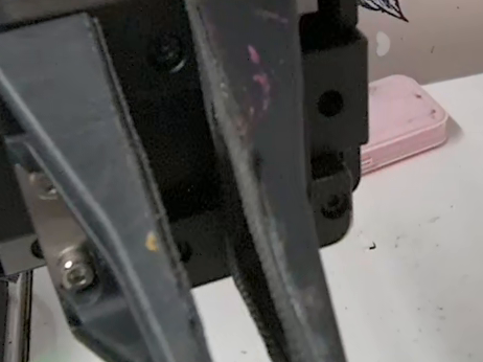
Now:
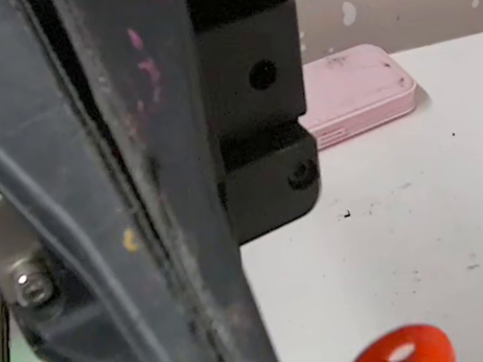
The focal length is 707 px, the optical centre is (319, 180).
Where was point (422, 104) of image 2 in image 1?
[454, 136]
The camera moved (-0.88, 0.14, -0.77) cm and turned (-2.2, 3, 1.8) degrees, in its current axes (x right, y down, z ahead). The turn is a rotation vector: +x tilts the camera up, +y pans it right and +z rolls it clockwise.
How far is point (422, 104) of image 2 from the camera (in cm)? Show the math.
Same point in image 1: (454, 136)
Lens distortion: small
With the camera's turn undone = (454, 136) rotated by (2.2, -3, -1.8) degrees = (414, 106)
Shift in x = 414 - 422 = -8 px, too small to triangulate
Depth by eye ≈ 69.3 cm
